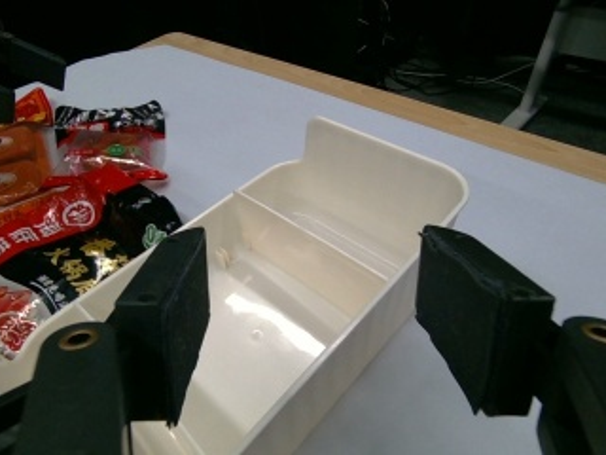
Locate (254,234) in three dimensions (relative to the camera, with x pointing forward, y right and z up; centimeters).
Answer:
(29.9, -3.6, -0.5)

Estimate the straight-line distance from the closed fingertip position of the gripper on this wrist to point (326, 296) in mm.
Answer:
170

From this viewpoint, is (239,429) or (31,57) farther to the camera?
(31,57)

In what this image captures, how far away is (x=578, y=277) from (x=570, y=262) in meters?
0.01

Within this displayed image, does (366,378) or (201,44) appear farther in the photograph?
(201,44)

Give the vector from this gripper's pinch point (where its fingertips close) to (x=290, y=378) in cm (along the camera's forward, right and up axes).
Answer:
(13.2, -1.0, -8.3)

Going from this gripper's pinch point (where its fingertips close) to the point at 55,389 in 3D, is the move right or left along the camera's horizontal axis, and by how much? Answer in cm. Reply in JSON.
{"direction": "left", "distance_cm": 3.6}

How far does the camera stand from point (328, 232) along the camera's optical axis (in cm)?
32.2

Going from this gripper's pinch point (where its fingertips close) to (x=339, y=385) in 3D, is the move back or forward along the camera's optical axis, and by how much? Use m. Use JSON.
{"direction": "forward", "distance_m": 0.094}

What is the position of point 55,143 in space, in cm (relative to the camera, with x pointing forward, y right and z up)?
(44.5, -27.8, 9.5)

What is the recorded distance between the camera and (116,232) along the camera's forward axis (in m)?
0.32

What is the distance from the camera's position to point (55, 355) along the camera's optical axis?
60 millimetres

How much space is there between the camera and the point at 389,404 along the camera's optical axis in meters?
0.23

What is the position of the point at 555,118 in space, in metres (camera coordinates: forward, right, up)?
(1.636, 0.973, 0.421)

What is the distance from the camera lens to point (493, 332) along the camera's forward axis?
71mm

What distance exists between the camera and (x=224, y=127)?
451 mm

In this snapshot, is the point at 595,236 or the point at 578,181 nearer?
the point at 595,236

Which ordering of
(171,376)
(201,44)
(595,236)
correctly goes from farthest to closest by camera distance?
(201,44), (595,236), (171,376)

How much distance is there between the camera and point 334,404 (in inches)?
9.06

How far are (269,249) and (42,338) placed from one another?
0.490ft

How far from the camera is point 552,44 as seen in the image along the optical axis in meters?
1.45

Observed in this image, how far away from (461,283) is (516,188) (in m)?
0.32

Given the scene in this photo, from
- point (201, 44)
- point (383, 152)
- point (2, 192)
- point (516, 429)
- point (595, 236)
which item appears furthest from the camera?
point (201, 44)

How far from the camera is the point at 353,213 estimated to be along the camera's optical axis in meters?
0.31

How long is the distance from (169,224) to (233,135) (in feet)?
0.56

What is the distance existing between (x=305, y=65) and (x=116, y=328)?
1.77 meters

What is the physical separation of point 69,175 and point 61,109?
12.5 cm
